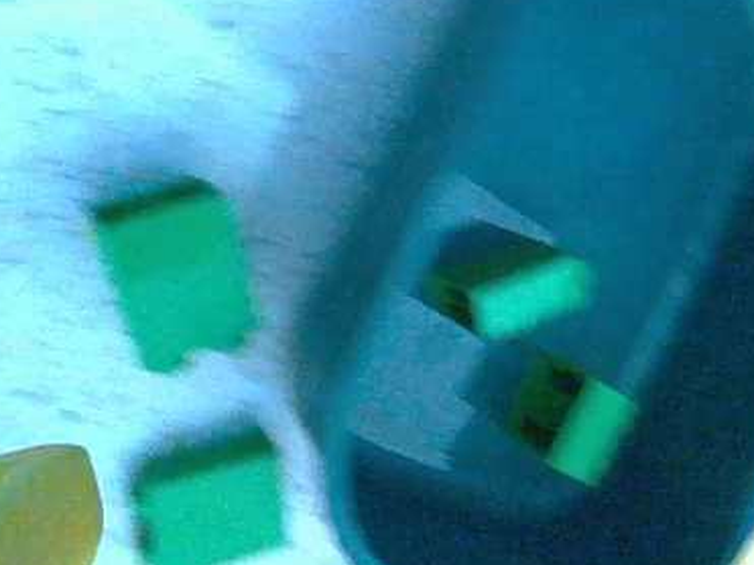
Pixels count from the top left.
To the gripper's fingertips, which is closer: the green brick at (171, 248) or the green lego at (574, 417)?
The green brick.
From the wrist camera's view, toward which side should the teal bin at (681, 88) be moved to get in line with the gripper?
Left.
If the gripper were moved 100 millimetres forward, would its fingertips pass beyond the teal bin at (681, 88)? (Y/N)
N.
Looking from the teal bin at (681, 88) in the image, is the green lego at (574, 417) up or down?
Down.
